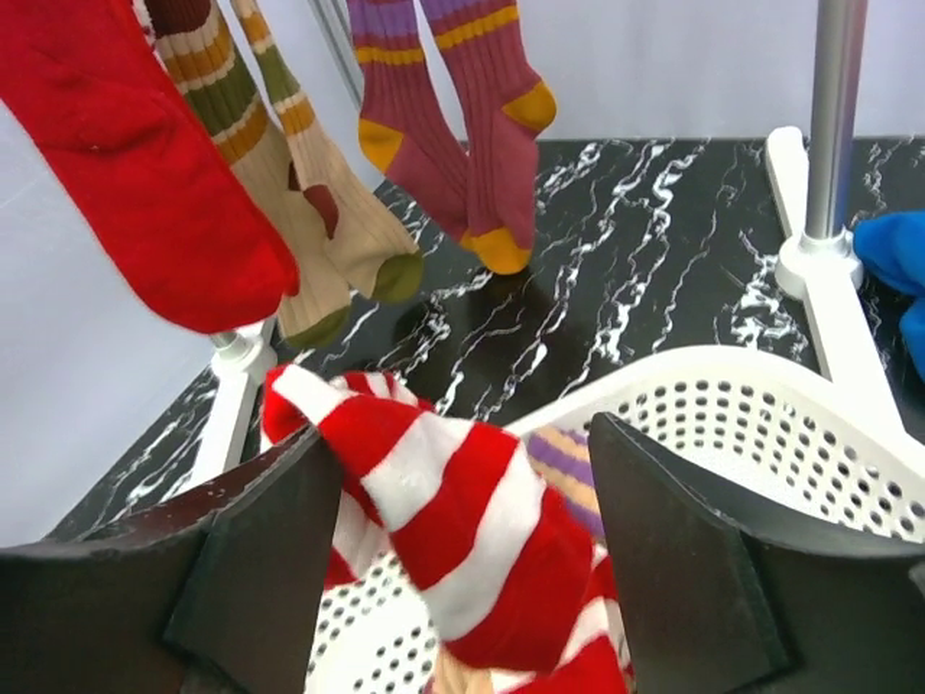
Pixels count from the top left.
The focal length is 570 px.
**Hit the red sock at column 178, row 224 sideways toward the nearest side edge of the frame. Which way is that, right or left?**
left

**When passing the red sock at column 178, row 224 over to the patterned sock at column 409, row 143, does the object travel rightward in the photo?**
yes

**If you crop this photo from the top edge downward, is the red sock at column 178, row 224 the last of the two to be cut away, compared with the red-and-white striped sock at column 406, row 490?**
no

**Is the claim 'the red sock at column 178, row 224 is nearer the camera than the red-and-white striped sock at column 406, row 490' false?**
yes

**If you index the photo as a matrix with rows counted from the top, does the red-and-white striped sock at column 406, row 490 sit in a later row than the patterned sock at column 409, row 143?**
yes

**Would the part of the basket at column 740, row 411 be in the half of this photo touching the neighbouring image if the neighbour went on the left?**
no

